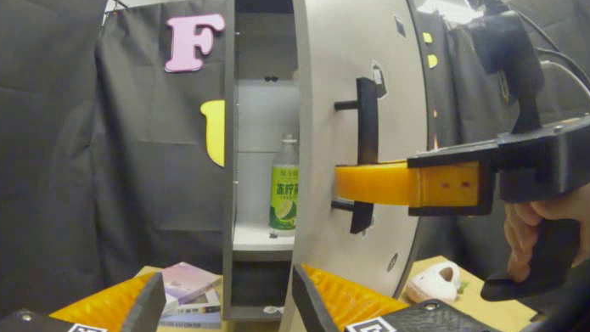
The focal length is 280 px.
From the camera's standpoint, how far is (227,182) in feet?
1.482

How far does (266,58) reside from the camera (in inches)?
28.09

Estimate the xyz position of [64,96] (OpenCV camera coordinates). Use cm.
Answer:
(-89.1, -28.8, 74.4)

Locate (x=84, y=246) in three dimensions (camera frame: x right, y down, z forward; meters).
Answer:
(-0.831, 0.435, 0.844)

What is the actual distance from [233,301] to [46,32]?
122.5cm

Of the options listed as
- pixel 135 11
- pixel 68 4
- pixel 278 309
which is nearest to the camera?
pixel 278 309

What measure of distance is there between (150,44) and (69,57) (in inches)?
15.98

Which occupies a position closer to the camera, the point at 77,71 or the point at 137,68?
the point at 77,71

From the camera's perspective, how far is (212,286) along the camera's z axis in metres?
0.734

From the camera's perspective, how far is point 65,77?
739mm

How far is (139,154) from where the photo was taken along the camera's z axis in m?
0.987

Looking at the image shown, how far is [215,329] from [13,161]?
86.6cm

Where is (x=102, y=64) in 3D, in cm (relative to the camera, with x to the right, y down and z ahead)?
(-86.0, -51.3, 92.3)

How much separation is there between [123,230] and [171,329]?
632mm

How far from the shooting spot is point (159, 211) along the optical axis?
1.011m

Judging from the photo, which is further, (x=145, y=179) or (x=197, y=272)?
(x=145, y=179)

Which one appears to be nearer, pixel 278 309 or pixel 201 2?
pixel 278 309

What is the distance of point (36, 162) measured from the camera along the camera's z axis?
0.625 metres

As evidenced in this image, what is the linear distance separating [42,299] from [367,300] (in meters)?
1.179

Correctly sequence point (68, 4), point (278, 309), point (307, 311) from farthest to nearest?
point (68, 4) > point (278, 309) > point (307, 311)

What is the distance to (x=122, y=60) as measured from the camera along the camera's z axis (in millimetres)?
973

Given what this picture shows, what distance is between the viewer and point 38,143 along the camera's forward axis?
2.077ft

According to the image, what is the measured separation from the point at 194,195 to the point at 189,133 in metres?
0.291
